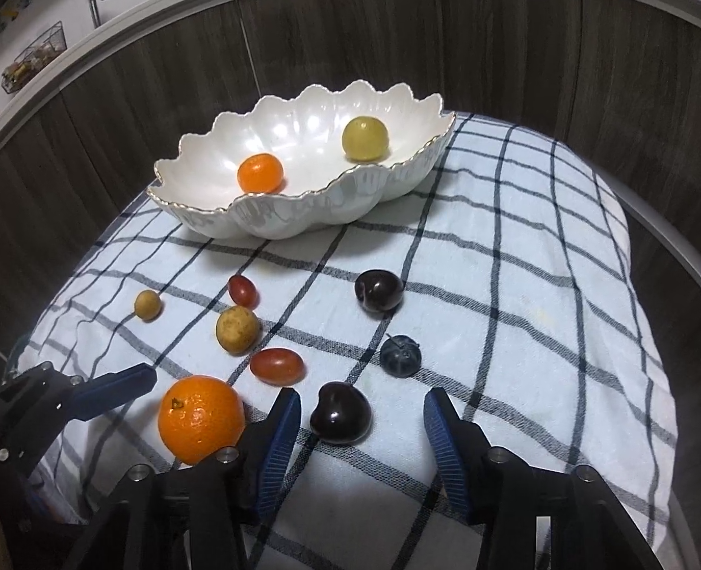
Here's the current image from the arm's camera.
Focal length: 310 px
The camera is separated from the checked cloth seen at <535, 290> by 17 centimeters.
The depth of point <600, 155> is 35 centimeters.
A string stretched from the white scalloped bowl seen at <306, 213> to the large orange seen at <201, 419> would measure 13 centimeters.
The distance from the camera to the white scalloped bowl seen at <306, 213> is 19 centimeters.
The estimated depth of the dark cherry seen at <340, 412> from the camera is 12 centimeters.
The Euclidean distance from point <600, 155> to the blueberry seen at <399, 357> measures 48 centimeters.
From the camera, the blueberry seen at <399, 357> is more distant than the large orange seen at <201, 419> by 3 centimeters.
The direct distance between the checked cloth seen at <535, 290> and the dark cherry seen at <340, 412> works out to 14 centimeters.
